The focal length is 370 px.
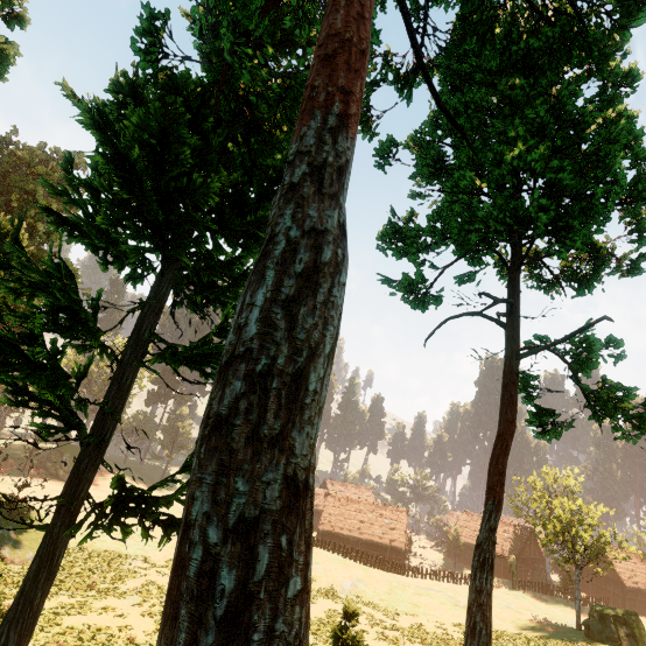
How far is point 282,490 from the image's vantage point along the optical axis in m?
2.56

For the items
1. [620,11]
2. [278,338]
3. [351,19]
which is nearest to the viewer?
[278,338]

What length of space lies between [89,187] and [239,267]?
5865 mm

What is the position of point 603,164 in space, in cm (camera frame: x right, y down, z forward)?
(758, -424, 1002)

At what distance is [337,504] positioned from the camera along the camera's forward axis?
2179 inches

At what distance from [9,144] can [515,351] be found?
40855 millimetres

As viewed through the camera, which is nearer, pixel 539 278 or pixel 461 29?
pixel 461 29

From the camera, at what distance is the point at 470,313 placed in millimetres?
14499

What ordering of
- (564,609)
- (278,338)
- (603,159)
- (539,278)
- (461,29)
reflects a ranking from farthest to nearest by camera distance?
(564,609) > (539,278) > (461,29) > (603,159) > (278,338)

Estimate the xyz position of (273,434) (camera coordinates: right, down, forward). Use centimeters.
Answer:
(-35, 80, 266)

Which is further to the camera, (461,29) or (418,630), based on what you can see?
(418,630)

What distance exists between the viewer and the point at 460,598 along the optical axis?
35.8 metres

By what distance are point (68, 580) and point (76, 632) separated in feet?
27.7

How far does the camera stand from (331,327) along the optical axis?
3.30 meters

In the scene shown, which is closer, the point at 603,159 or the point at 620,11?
the point at 603,159

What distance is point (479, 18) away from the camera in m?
13.6

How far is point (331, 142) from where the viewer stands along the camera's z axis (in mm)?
4349

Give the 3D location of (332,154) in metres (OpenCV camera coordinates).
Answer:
(0.12, -1.88, 4.26)

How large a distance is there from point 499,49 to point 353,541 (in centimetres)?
5501

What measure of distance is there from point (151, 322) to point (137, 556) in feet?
92.8

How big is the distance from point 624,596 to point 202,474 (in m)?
74.7

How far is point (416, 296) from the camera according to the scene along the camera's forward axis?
1315cm

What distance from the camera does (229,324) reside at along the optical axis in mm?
12117
